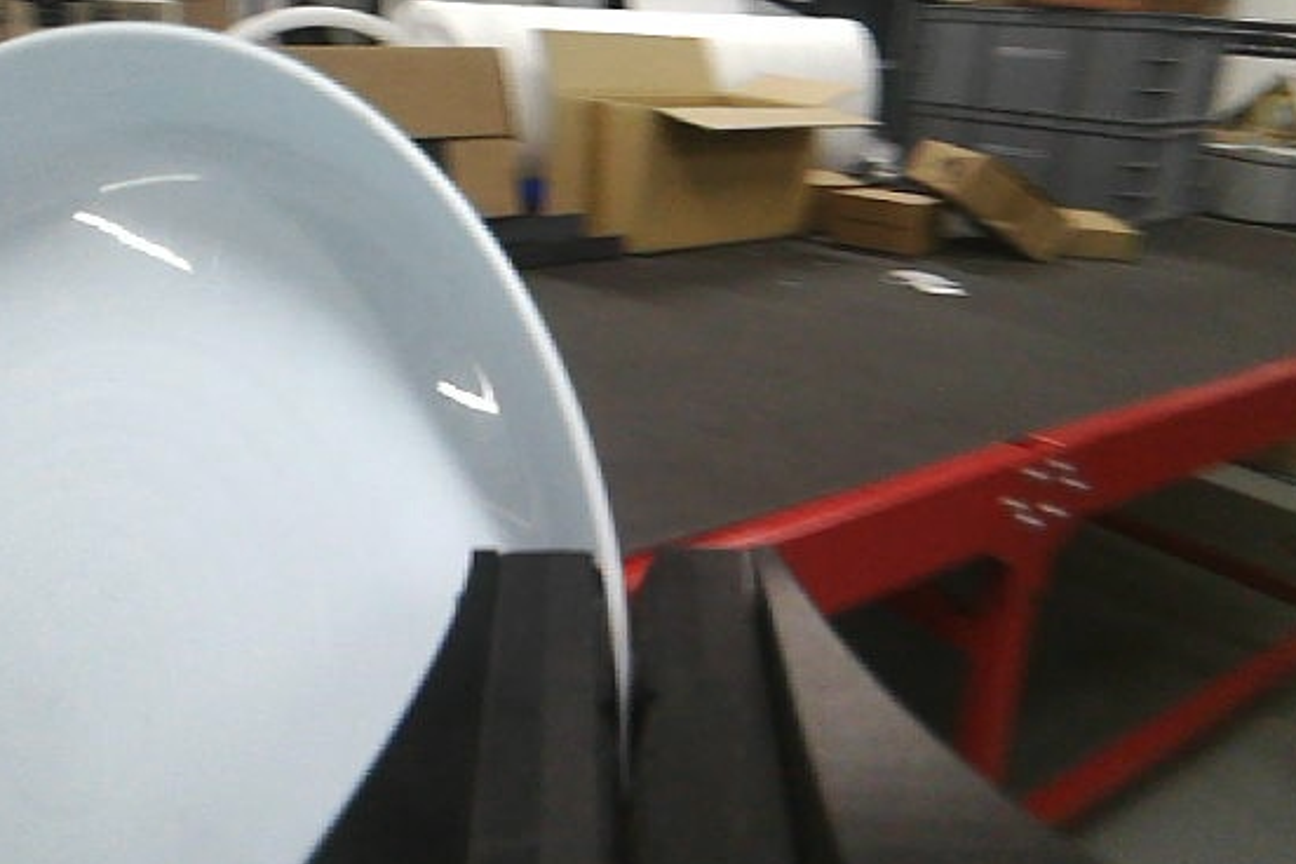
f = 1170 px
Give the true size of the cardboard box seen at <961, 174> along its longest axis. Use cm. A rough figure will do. 31
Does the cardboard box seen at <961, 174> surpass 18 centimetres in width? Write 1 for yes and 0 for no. 0
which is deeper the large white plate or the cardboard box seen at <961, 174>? cardboard box
